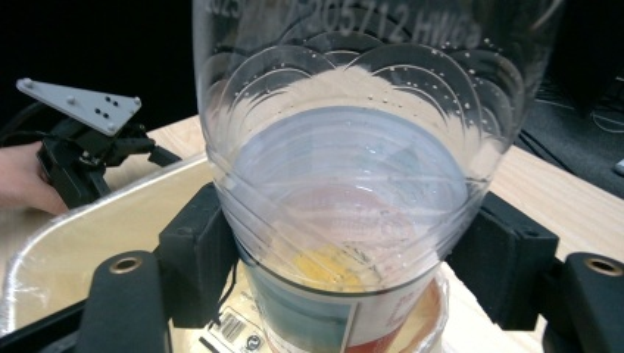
What's farther from the viewpoint: the surface at (x=122, y=250) or the surface at (x=611, y=138)? -> the surface at (x=611, y=138)
Is the distance from the camera to the surface at (x=621, y=228) greater than the distance to the surface at (x=74, y=115)? -> yes
If I'm looking through this camera, how far away is the surface at (x=598, y=190)? -> 38.3 cm
